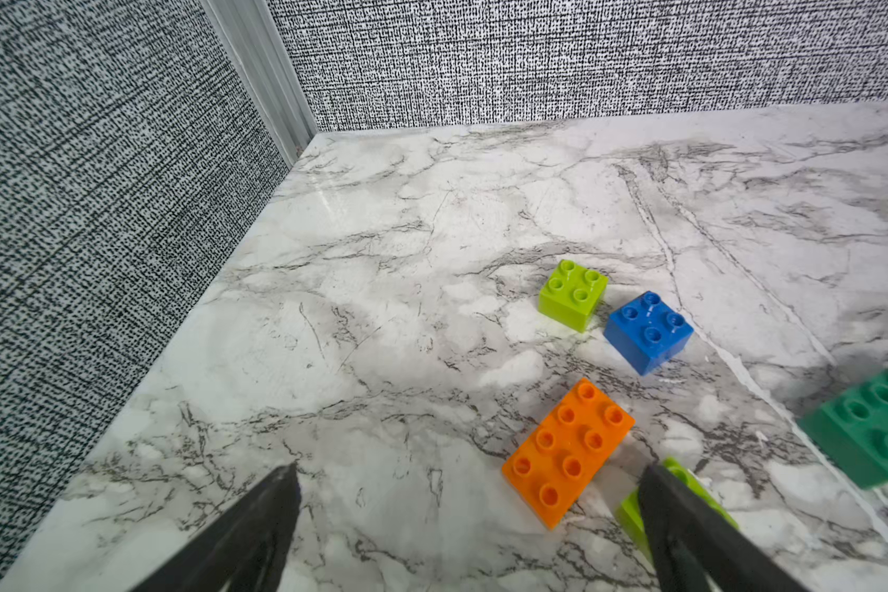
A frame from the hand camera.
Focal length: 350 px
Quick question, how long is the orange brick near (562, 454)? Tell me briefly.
close to 6cm
